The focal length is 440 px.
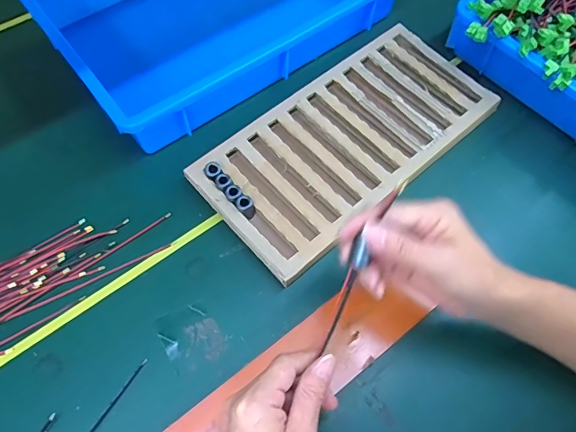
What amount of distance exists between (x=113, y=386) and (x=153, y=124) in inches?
11.09

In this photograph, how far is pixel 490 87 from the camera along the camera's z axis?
1.786 ft

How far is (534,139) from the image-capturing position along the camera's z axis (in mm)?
530

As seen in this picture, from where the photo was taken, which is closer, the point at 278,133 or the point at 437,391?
the point at 437,391

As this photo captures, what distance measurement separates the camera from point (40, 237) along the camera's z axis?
18.98 inches

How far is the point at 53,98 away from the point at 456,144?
483mm

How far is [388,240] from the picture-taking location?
0.33 metres

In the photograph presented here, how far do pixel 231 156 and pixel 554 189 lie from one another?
382 mm

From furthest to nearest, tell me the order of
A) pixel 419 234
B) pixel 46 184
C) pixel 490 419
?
pixel 46 184 → pixel 490 419 → pixel 419 234

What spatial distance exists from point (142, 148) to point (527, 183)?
46.0 centimetres

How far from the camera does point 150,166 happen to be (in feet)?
1.68

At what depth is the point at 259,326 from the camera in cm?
44.1

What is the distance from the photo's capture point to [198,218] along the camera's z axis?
488 mm

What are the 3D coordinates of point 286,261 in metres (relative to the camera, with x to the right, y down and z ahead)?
(-0.002, 0.046, 0.444)

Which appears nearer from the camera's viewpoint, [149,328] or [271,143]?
[149,328]

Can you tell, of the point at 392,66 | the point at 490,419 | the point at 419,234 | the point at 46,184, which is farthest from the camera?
the point at 392,66

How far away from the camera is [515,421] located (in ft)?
1.31

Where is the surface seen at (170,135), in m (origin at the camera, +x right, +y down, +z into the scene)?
(-0.139, -0.095, 0.518)

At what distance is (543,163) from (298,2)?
39.5 cm

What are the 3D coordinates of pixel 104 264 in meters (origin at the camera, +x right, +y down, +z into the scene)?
(-0.194, 0.051, 0.466)

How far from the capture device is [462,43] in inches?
21.76

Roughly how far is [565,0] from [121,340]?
0.63m

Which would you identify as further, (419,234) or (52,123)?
(52,123)
